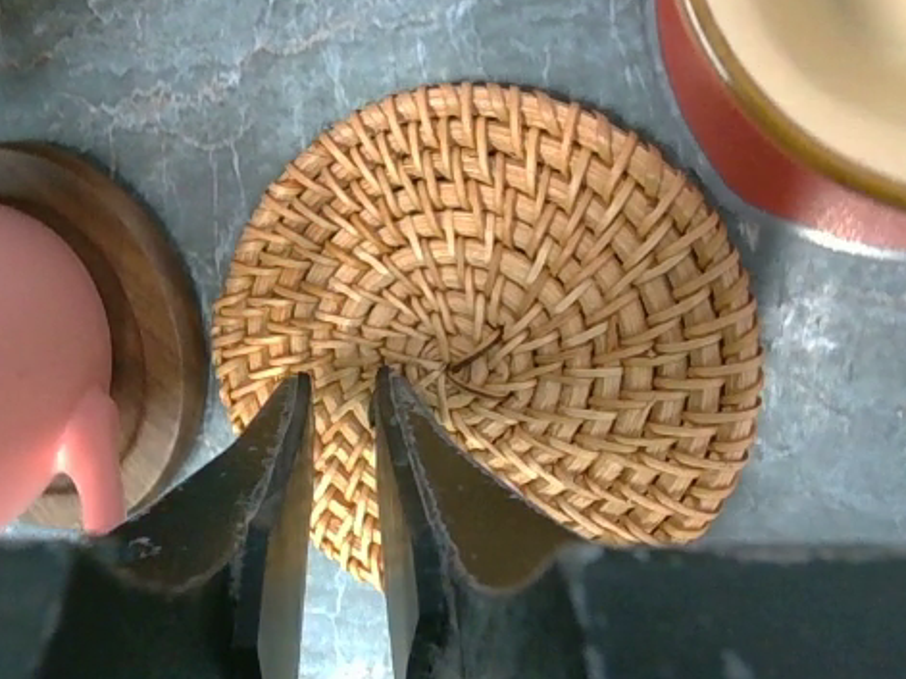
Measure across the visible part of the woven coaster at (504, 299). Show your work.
Real size ≈ 9.6 cm
Edges: (217, 362), (748, 286)
Size in the image = sqrt((748 - 217)^2 + (362 - 286)^2) = 536 px
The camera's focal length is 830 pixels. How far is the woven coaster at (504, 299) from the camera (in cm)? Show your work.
Depth = focal length * real size / size in the image = 830 * 9.6 / 536 = 14.9 cm
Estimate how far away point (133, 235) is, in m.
0.167
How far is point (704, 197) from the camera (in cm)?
13.1
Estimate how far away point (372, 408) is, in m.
0.146
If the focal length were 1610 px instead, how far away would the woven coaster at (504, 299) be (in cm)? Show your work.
Depth = focal length * real size / size in the image = 1610 * 9.6 / 536 = 28.8 cm
